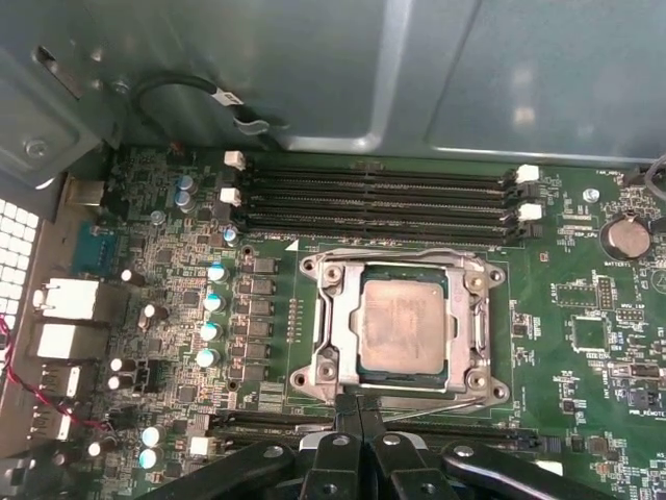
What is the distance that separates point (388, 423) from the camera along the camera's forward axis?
18.8 centimetres

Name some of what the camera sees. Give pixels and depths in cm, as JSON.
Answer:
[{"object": "cpu cover", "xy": [477, 325], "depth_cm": 19.5}]

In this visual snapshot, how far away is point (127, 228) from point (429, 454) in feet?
0.602

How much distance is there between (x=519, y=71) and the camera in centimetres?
15.7

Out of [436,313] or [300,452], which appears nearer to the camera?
[300,452]

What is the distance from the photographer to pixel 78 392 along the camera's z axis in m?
0.184

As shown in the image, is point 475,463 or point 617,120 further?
point 617,120

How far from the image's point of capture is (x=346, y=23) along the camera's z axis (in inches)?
5.67

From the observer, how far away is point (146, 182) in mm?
222

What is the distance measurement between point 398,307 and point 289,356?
0.057 m

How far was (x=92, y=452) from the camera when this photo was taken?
0.179 meters

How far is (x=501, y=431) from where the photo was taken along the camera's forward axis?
0.186 meters

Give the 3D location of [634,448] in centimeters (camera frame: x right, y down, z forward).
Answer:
(13.9, 8.8, 18.7)

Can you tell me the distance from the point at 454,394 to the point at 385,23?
0.157m

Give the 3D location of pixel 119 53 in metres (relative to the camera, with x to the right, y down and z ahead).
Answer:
(-0.083, -0.079, 0.160)

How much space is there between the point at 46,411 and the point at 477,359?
196 millimetres

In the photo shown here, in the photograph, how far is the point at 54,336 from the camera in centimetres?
17.5

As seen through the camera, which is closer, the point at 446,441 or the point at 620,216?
the point at 446,441
